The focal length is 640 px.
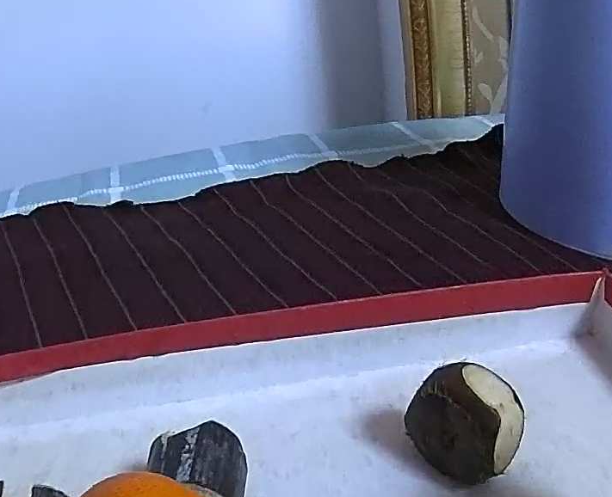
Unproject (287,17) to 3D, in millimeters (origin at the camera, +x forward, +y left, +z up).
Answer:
(749, 11, 280)

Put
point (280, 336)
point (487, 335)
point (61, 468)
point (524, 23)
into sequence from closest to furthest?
point (61, 468) < point (280, 336) < point (487, 335) < point (524, 23)

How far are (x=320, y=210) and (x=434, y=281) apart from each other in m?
0.110

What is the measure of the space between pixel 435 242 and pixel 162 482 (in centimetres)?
29.1

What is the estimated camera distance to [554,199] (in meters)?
0.386

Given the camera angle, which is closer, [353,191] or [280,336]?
[280,336]

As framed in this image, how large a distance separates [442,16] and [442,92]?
3.36 inches

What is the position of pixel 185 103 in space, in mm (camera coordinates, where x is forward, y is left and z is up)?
(774, 141, 181)

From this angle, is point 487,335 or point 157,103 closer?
point 487,335

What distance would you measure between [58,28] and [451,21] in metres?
0.447

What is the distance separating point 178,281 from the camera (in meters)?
0.355

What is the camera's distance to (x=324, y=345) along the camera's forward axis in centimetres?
26.2

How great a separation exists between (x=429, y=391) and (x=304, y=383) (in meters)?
0.069

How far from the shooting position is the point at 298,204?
17.32 inches

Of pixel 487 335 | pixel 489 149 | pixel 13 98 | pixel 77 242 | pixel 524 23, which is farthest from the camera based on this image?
pixel 13 98

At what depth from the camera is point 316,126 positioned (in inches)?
32.15

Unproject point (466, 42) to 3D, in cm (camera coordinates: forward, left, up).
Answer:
(68.3, -18.7, 23.2)

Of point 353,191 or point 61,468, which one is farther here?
point 353,191

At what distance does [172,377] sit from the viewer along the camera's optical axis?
9.89 inches

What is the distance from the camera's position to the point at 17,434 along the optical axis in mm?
238

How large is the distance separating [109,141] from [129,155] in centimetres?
3.1

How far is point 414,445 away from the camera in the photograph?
0.232m

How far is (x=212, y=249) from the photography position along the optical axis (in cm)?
38.6
